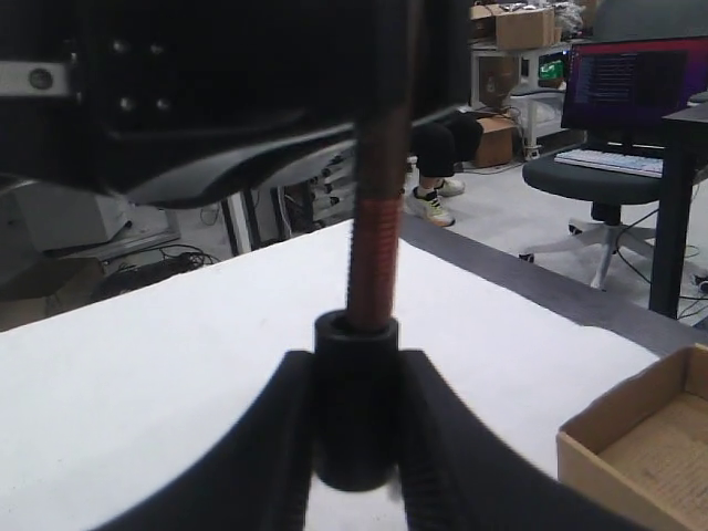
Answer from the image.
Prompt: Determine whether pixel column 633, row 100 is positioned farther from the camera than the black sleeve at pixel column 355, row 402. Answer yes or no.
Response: Yes.

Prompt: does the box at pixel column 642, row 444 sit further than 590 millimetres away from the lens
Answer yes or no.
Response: No.

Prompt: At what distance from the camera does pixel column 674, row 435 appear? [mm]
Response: 389 millimetres.

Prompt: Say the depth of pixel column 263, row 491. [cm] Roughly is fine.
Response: 7 centimetres.

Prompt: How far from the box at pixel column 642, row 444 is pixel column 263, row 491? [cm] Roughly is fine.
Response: 40 centimetres.

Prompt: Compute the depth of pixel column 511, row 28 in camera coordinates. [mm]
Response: 3200 millimetres.

